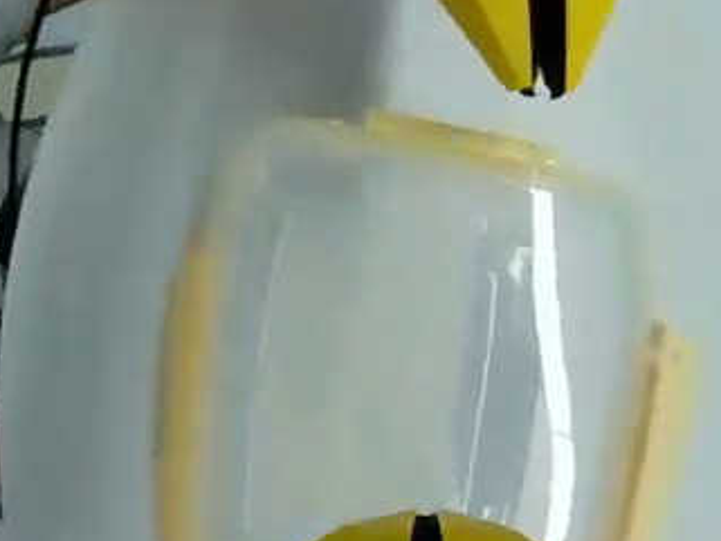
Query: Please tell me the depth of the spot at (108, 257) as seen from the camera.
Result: Maybe 20.2 centimetres.
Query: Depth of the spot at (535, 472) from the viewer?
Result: The depth is 19.5 centimetres.
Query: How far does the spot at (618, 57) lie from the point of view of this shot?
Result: Roughly 22.8 centimetres from the viewpoint.
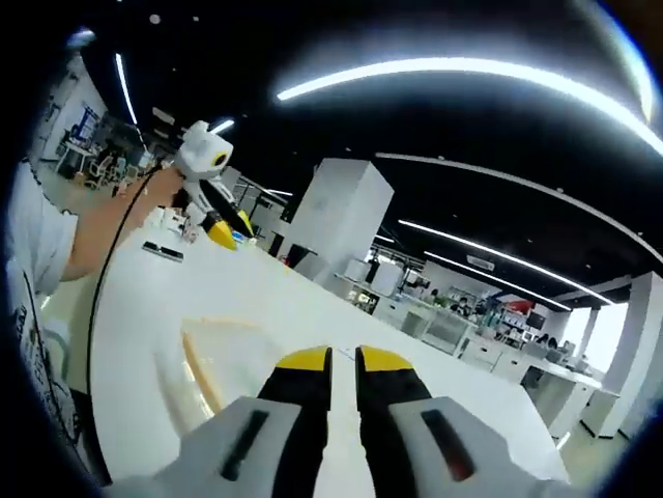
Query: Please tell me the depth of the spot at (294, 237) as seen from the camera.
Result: Maybe 367.6 centimetres.
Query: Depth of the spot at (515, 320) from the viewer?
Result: The depth is 373.8 centimetres.
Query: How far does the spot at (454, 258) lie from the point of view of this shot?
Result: Roughly 473.1 centimetres from the viewpoint.
